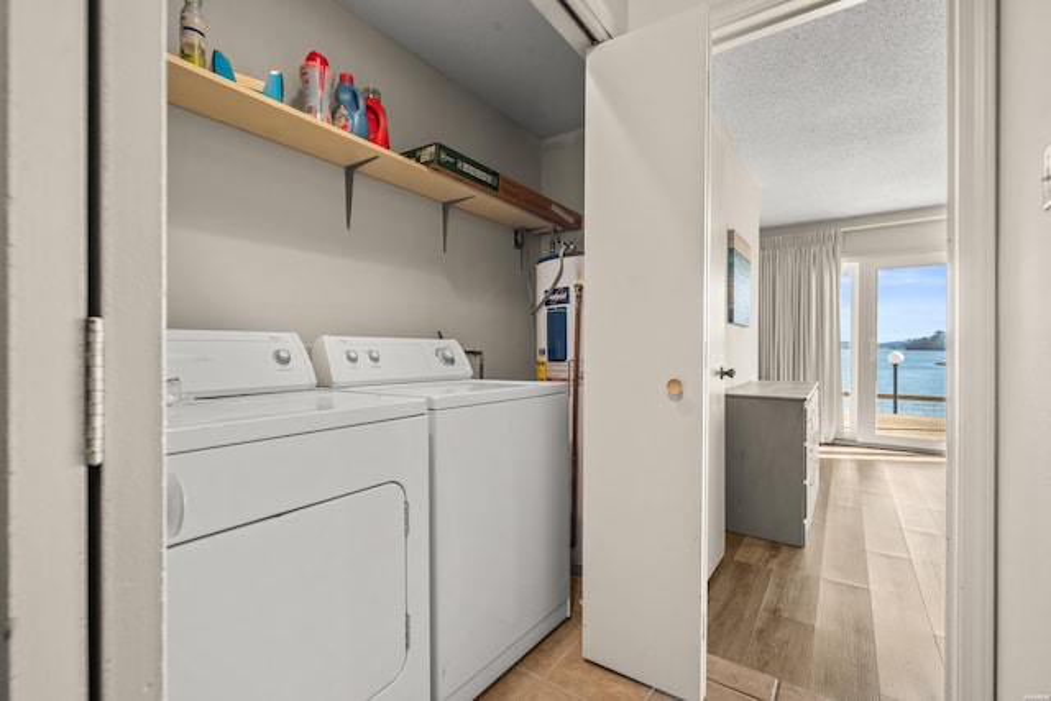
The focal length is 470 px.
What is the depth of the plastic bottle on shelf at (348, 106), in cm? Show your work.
Opposite edges: (346, 72), (351, 133)
Physical span ≈ 22.9 cm
Apparent span = √((351 - 346)² + (133 - 72)²) = 61 px
Depth = focal length × physical span / apparent span = 470 × 22.9 / 61 = 176.4 cm
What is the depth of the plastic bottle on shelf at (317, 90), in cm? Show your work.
Opposite edges: (316, 50), (316, 119)
Physical span ≈ 23.9 cm
Apparent span = 119 - 50 = 69 px
Depth = focal length × physical span / apparent span = 470 × 23.9 / 69 = 162.8 cm
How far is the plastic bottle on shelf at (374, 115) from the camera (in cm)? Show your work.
Opposite edges: (373, 88), (380, 146)
Physical span ≈ 23.1 cm
Apparent span = √((380 - 373)² + (146 - 88)²) = 58 px
Depth = focal length × physical span / apparent span = 470 × 23.1 / 58 = 187.2 cm
